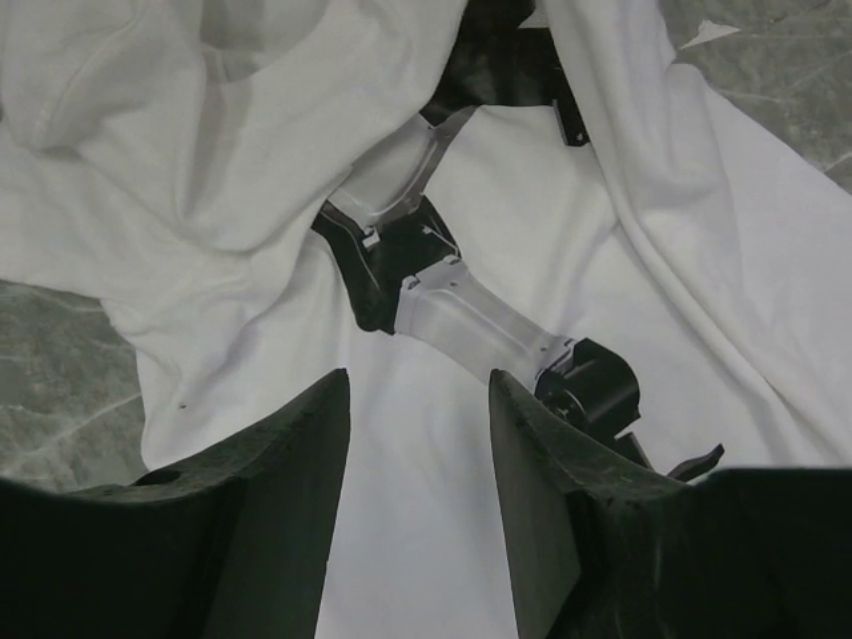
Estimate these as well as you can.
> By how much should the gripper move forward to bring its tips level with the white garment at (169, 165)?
10.0 centimetres
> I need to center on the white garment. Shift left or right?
left
